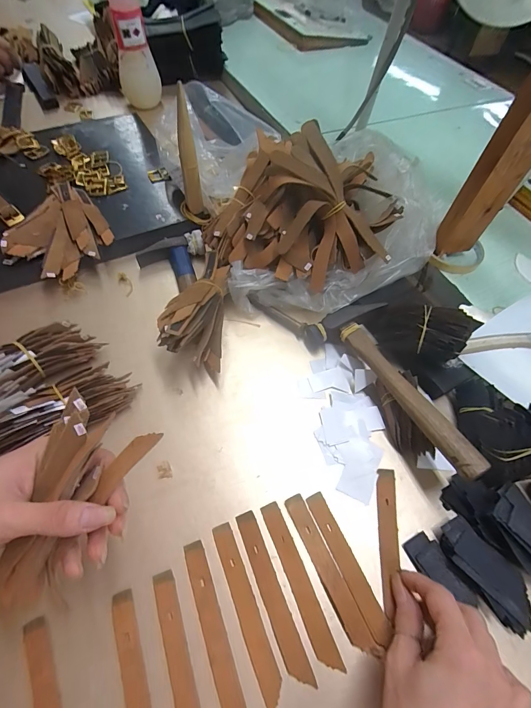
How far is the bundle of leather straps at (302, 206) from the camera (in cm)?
42.1
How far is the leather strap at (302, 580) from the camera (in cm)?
29.0
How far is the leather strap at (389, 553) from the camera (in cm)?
30.9
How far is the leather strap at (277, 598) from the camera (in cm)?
28.3
